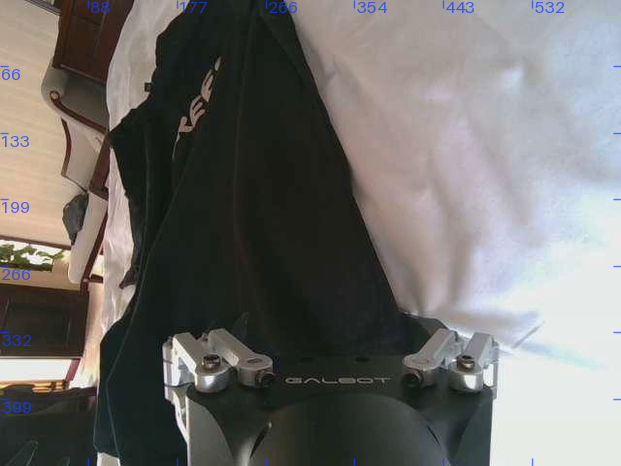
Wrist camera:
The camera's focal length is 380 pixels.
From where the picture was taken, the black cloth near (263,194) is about 315 millimeters away.
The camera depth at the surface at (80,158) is 3467 millimeters.
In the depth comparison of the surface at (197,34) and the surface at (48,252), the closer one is the surface at (197,34).
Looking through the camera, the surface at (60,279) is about 4654 millimeters away.
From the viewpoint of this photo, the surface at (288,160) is 305 millimeters away.
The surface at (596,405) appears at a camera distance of 154 millimeters.
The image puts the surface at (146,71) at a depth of 836 millimeters.
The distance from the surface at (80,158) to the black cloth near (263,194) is 3811 millimeters.
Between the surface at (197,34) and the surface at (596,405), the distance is 600 millimeters.
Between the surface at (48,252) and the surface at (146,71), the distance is 4203 millimeters.
